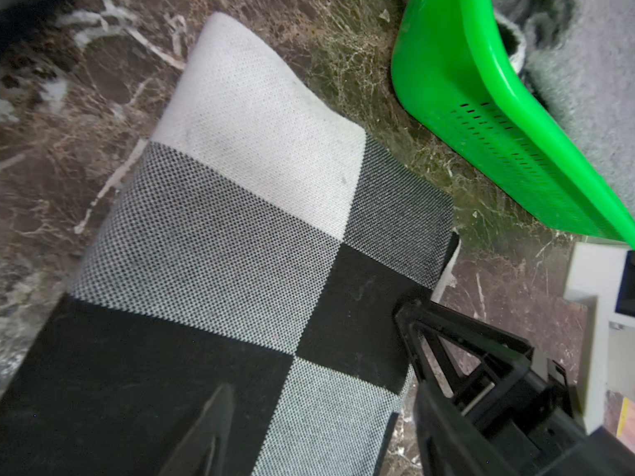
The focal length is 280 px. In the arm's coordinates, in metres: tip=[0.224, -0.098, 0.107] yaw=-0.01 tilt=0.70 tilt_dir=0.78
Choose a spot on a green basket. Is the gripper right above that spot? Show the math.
Green basket: at (459, 88)
Where the gripper would land: (255, 334)
Error right in the image ≈ 0.116 m
Error up in the image ≈ 0.141 m
Image right, in the arm's axes = (cos(yaw), sin(yaw)) = (cos(-0.01), sin(-0.01)) = (1.000, -0.010)
Image up, in the arm's axes = (-sin(yaw), cos(yaw)) = (0.010, 1.000)
Move = error right · image right + error up · image up = 0.116 · (1.000, -0.010) + 0.141 · (0.010, 1.000) = (0.117, 0.140) m
Goal = tip + move = (0.224, -0.098) + (0.117, 0.140) = (0.341, 0.042) m
Distance to move = √(0.117² + 0.140²) = 0.182 m
Lined up (within 0.02 m)? 0.182 ≥ 0.02, so no
